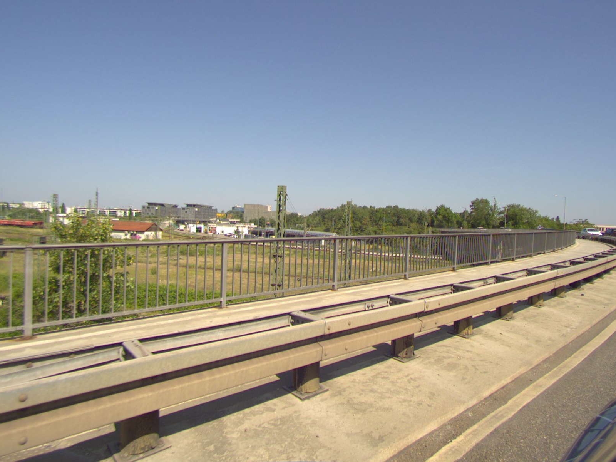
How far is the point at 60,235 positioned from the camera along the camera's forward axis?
56.1 feet

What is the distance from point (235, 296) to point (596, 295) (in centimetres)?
3583

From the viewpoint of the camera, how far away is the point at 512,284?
16.3 feet

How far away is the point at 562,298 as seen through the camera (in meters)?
7.20

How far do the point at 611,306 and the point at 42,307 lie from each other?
2030cm

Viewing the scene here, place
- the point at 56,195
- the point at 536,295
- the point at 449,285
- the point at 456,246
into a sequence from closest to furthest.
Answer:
the point at 536,295 < the point at 449,285 < the point at 456,246 < the point at 56,195

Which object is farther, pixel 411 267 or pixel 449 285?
pixel 411 267

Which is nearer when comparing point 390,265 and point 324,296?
point 390,265

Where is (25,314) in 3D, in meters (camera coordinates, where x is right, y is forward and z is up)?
(-12.66, 16.94, -3.59)

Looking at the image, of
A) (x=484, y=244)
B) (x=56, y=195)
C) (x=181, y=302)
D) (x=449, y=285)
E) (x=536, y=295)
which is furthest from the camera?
(x=56, y=195)

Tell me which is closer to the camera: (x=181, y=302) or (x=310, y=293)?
(x=181, y=302)

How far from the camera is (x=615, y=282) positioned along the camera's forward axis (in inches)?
373

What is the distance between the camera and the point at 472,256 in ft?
36.1

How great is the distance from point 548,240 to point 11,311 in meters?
24.6

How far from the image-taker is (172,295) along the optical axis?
39.3 metres

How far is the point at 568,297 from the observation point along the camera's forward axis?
7257mm

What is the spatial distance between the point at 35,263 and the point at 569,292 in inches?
358

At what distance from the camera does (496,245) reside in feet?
40.2

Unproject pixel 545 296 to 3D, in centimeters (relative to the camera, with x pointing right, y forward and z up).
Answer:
(404, 658, -107)

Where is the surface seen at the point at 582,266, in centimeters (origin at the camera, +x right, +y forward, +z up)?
(515, 727, -63)

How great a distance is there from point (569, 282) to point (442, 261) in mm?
3114

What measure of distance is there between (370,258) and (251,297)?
32942 millimetres

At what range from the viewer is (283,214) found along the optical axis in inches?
758
